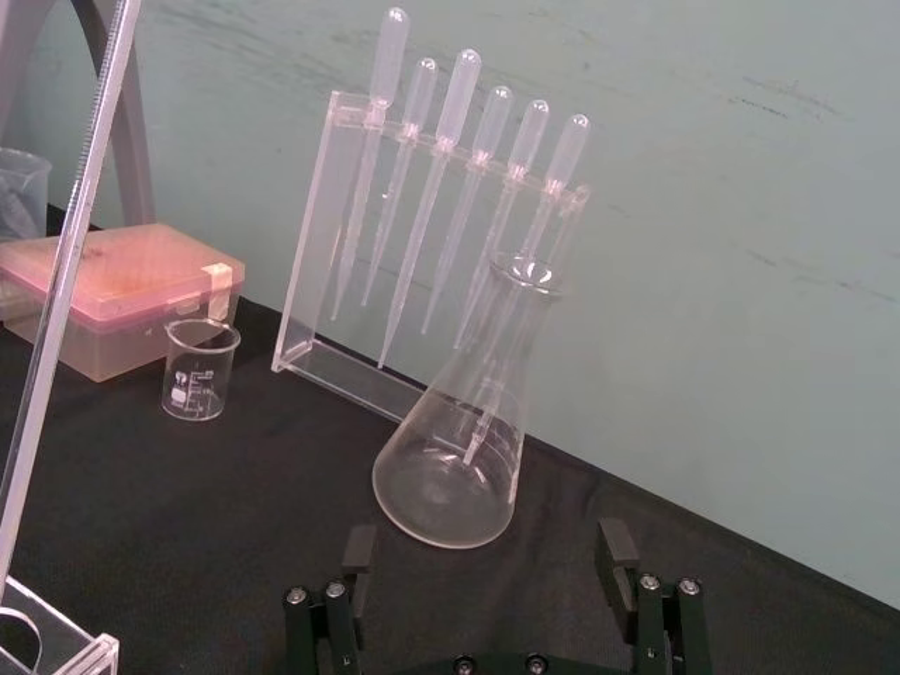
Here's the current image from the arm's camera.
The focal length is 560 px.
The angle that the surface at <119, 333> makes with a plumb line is 4°.
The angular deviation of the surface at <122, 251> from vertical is 89°.
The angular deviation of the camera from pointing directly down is 64°.
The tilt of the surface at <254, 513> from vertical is 90°.
